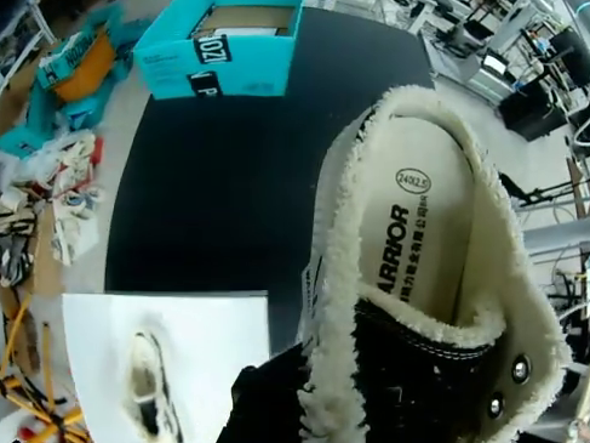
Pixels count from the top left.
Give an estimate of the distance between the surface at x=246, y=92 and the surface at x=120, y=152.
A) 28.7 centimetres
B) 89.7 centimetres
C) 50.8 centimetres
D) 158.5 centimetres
A)
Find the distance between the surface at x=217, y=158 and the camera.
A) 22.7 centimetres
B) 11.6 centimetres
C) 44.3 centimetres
C)
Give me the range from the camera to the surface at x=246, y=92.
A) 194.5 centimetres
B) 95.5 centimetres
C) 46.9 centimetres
C)
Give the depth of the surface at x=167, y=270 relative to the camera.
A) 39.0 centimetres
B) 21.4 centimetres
A)
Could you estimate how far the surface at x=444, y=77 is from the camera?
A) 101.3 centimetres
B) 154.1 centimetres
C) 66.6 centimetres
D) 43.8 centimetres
B)
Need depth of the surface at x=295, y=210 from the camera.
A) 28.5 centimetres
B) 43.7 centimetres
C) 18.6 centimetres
B)
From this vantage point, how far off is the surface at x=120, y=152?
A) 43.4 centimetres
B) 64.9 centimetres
A)
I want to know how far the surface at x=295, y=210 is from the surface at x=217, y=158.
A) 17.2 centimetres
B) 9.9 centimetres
A)
